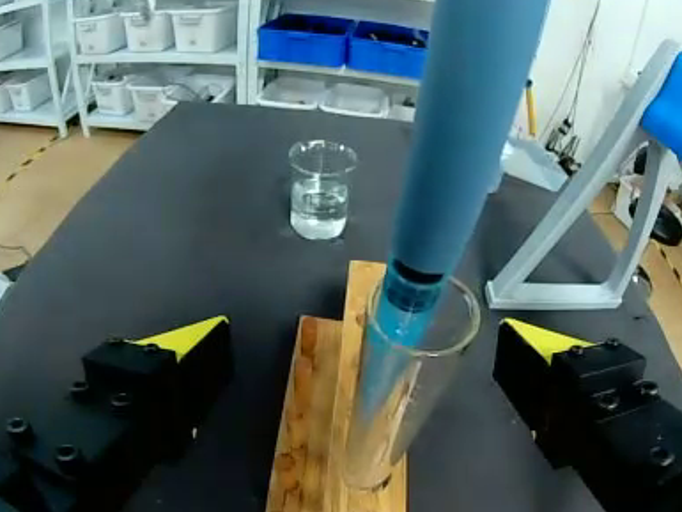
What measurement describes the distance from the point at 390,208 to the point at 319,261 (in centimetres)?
12.2

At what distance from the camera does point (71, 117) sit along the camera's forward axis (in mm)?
2118

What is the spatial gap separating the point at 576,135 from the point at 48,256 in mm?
2846

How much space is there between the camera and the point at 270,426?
9.47 inches

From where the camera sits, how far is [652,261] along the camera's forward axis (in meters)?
1.58

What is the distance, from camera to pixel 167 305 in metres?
0.30

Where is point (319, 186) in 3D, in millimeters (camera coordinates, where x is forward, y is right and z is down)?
(333, -19, -62)

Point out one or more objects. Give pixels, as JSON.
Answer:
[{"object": "single test tube", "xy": [395, 390]}]

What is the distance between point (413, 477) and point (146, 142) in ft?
1.77

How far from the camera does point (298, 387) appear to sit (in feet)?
0.82

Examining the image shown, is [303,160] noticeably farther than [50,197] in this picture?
No

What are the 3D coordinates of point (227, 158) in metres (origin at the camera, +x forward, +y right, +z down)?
(0.480, -0.156, -0.128)

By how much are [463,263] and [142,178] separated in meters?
0.40

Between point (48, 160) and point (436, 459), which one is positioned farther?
point (48, 160)

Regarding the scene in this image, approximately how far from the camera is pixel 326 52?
149.3 centimetres

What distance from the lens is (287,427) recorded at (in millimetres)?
225

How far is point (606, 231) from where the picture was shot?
1751mm

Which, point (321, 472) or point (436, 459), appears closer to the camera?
point (321, 472)
